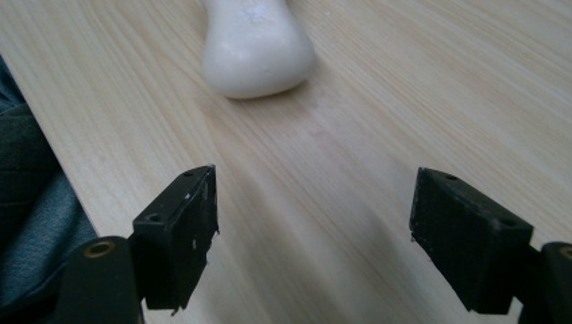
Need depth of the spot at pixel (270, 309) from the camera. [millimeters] 115
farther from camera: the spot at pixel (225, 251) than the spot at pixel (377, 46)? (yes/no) no
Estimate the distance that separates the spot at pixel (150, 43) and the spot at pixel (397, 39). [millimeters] 138
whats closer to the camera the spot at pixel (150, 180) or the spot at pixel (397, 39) spot at pixel (150, 180)
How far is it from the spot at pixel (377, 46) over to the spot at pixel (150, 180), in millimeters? 136
